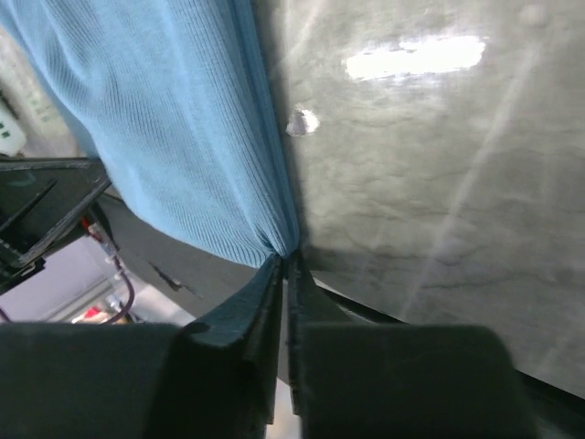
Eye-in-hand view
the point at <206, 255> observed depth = 0.222 meters
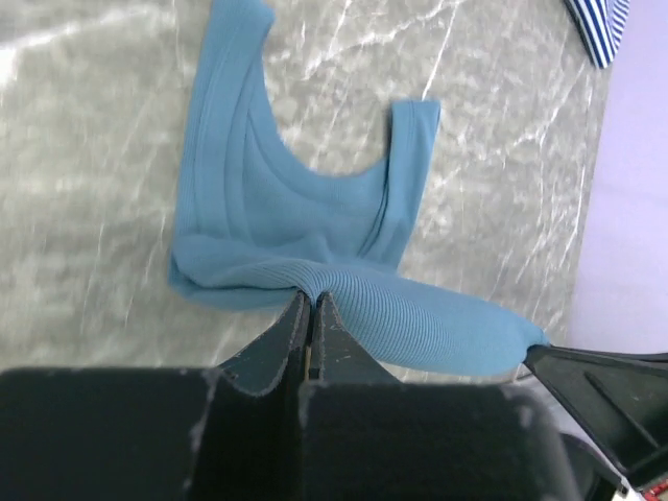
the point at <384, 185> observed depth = 0.355 meters
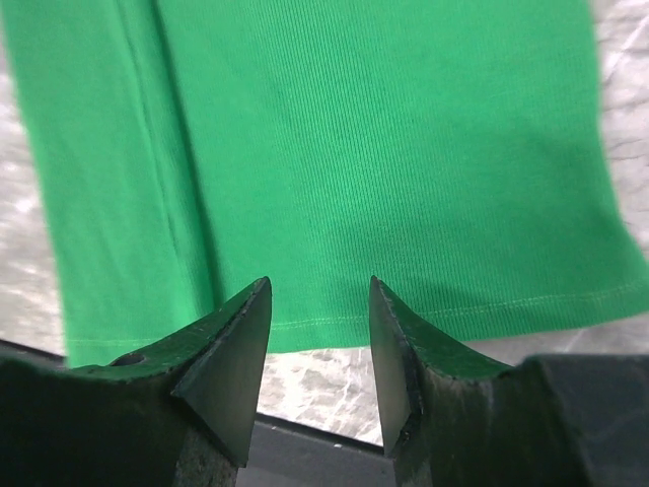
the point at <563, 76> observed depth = 0.160 meters
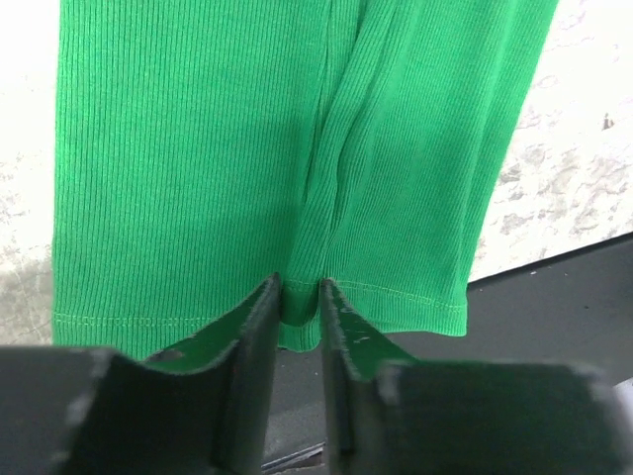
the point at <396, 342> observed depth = 0.203 meters
